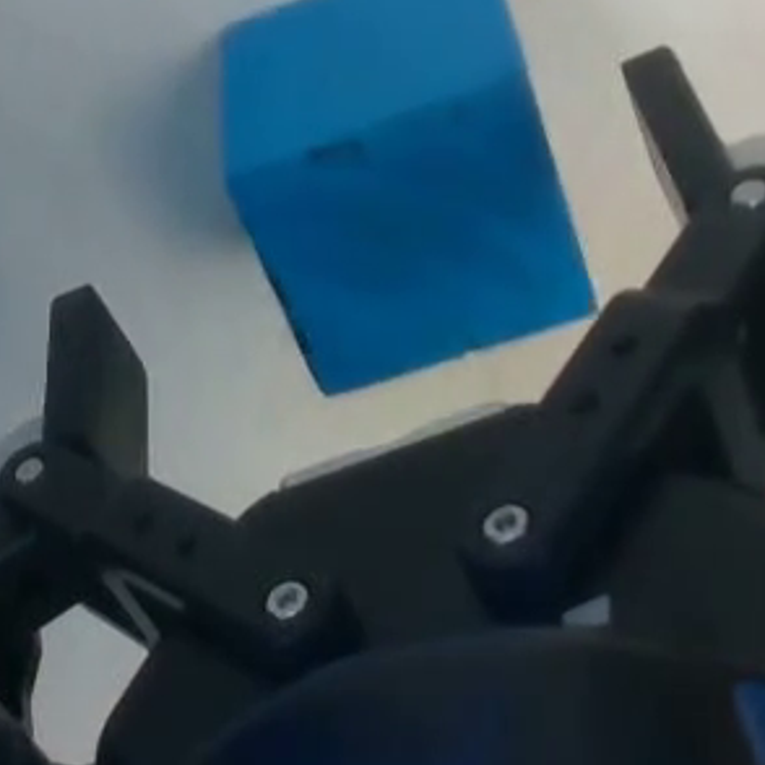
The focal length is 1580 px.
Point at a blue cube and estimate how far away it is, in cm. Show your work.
Pixel: (389, 162)
Opposite edges: (243, 215), (541, 121)
Apparent span = sqrt((541 - 243)^2 + (215 - 121)^2) = 312 px
Actual span ≈ 4.7 cm
Distance = focal length * actual span / apparent span = 1580 * 4.7 / 312 = 23.8 cm
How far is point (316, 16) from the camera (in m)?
0.272
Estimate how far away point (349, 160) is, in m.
0.243
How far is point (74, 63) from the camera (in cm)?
29.1
